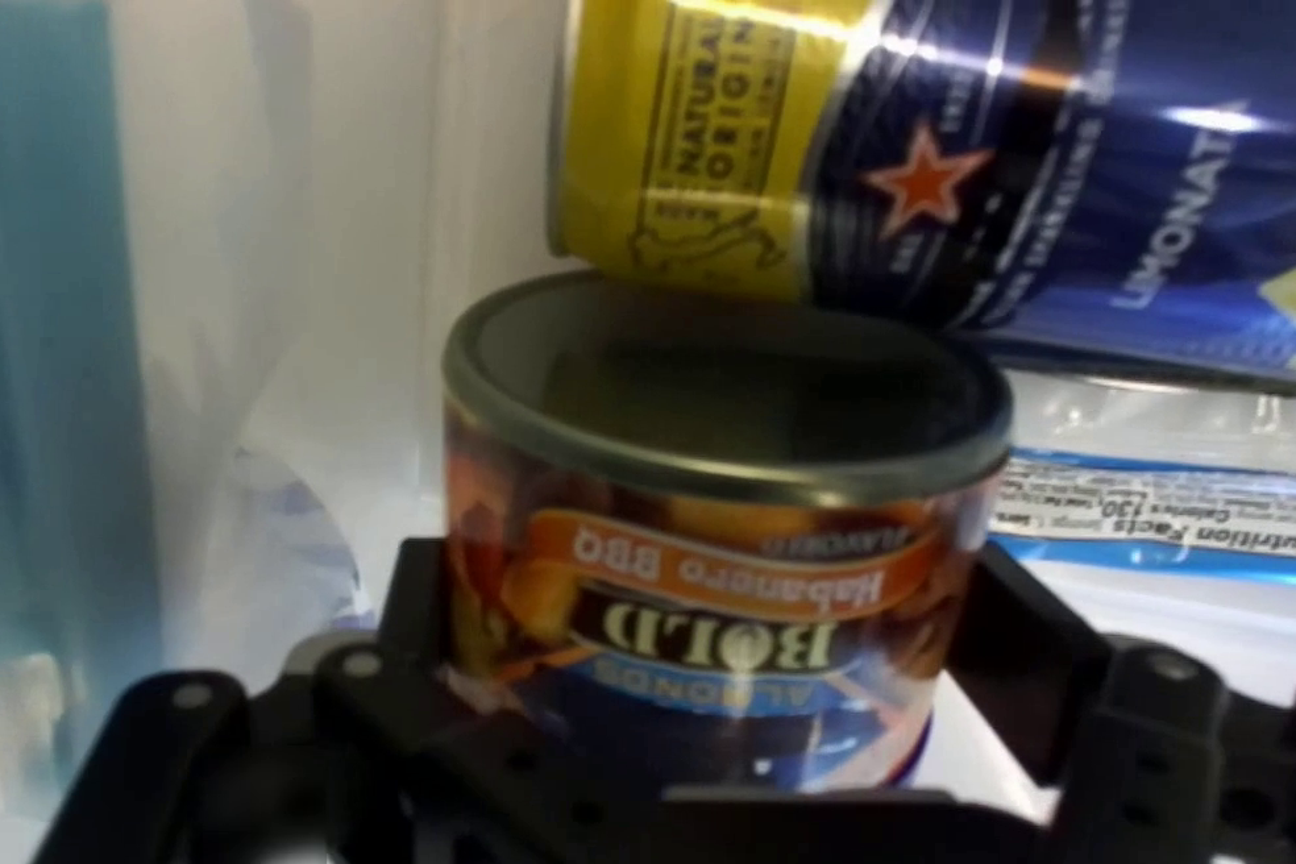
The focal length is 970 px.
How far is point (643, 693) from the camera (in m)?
0.12
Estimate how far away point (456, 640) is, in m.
0.13
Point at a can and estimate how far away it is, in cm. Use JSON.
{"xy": [722, 456], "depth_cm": 10.6}
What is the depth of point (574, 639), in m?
0.12
